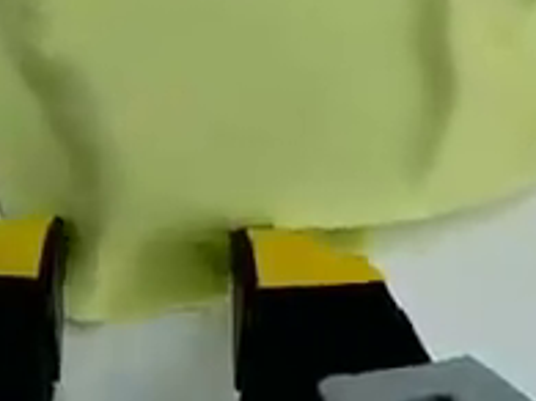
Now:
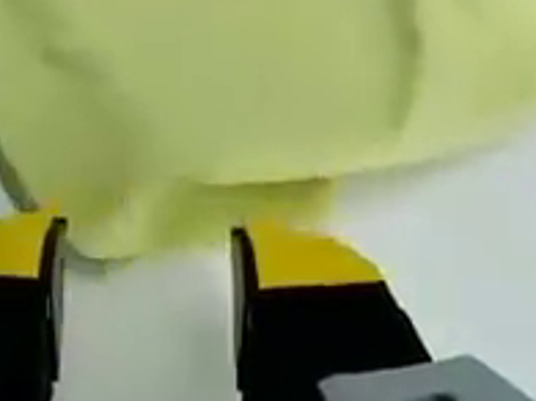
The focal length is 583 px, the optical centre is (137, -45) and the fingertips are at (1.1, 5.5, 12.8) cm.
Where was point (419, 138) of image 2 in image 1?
[445, 185]
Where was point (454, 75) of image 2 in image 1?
[488, 111]
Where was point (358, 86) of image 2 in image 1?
[379, 124]
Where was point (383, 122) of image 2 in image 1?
[406, 162]
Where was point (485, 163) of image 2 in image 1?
[516, 214]
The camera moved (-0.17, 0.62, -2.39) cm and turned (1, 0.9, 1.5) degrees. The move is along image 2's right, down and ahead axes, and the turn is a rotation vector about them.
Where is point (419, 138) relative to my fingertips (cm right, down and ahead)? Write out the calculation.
In image 1: (445, 185)
Lens distortion: too large to triangulate
Depth by eye ≈ 15.3 cm
Right of the camera ≈ 8.4 cm
Down from the camera ≈ 5.5 cm
Offset = (right, down, depth) - fingertips = (8.4, 5.5, 15.3) - (1.1, 5.5, 12.8) = (7.3, 0.0, 2.5) cm
Is that point where the fingertips would close? no
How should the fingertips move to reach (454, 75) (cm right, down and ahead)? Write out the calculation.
In image 1: (488, 111)
Lens distortion: too large to triangulate
Depth by eye ≈ 16.8 cm
Right of the camera ≈ 10.4 cm
Down from the camera ≈ 3.9 cm
Offset = (right, down, depth) - fingertips = (10.4, 3.9, 16.8) - (1.1, 5.5, 12.8) = (9.3, -1.6, 4.0) cm
Is that point where the fingertips would close? no
